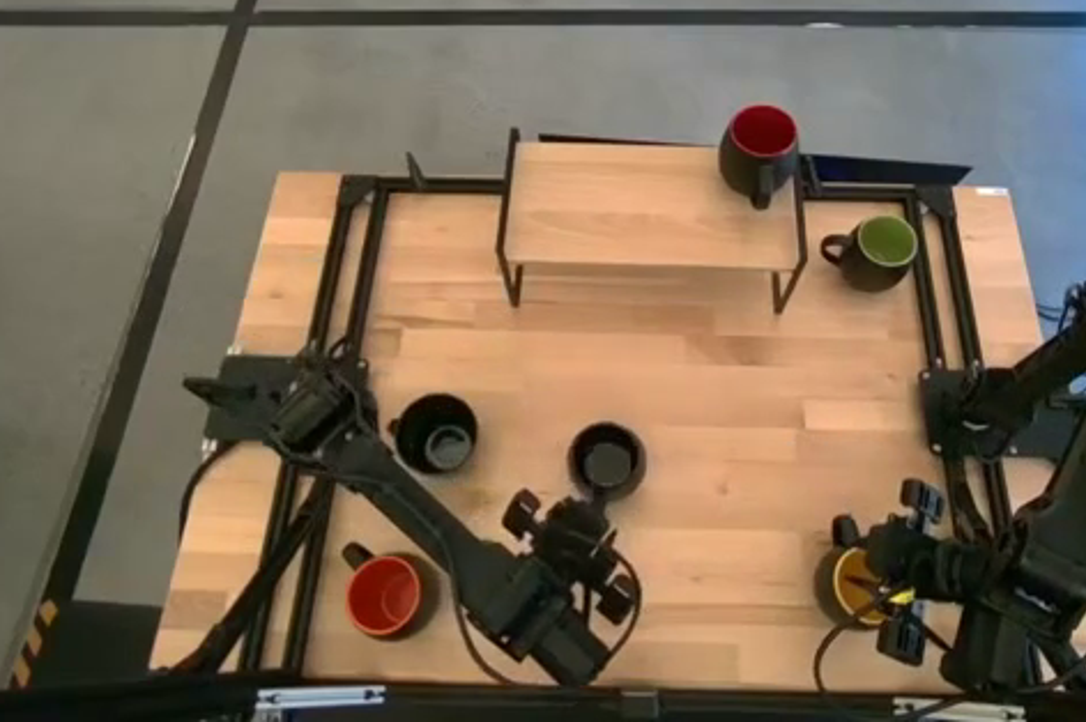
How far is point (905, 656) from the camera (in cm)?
71.5
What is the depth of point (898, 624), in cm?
72.4
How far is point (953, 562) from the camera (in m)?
0.707
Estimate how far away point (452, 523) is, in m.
0.665
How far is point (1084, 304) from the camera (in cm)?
69.8
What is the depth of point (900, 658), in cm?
71.4
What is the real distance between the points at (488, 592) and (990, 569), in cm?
44.4
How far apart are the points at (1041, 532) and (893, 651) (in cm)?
20.0
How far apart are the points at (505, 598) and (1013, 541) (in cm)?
44.7
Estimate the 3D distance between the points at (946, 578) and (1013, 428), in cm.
28.7
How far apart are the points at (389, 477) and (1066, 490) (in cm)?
58.3
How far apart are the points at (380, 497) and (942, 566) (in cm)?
53.5
